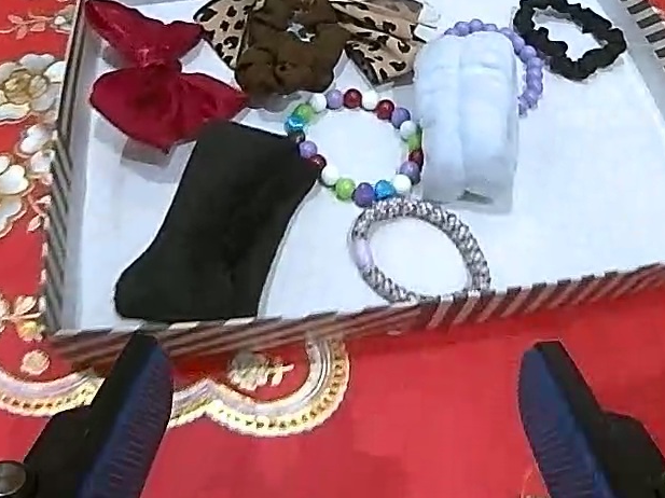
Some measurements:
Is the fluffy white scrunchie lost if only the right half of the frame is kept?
no

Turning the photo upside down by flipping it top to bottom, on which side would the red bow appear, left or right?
left

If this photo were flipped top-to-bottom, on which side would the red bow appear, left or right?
left

